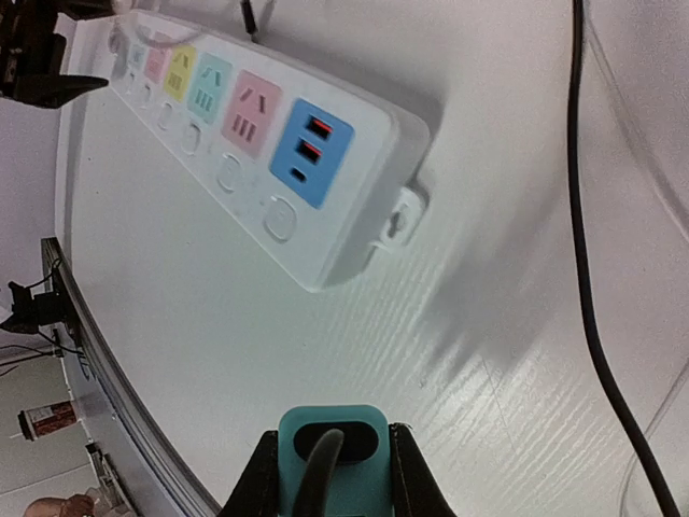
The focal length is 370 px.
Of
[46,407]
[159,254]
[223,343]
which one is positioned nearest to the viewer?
[223,343]

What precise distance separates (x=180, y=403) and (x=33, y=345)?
2.392 ft

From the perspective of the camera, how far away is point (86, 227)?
0.463 m

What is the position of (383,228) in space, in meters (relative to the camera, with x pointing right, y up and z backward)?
(0.020, 0.013, -0.154)

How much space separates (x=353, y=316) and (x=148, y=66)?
227 millimetres

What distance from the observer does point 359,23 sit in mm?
148

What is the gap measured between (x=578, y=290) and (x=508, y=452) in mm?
76

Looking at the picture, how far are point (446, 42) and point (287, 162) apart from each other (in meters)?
0.081

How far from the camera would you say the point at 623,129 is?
92 mm

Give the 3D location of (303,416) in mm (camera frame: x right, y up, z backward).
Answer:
(-8, -36, -79)

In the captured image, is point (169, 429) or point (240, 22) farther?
point (169, 429)

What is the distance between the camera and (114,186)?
361 mm

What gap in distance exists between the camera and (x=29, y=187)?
58.7 cm

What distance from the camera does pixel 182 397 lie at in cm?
31.6

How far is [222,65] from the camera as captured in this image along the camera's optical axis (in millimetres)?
166

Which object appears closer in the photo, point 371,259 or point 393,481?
point 393,481

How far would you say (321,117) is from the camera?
13.2cm

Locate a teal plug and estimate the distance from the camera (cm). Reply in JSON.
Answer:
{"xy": [328, 414], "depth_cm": 8.0}
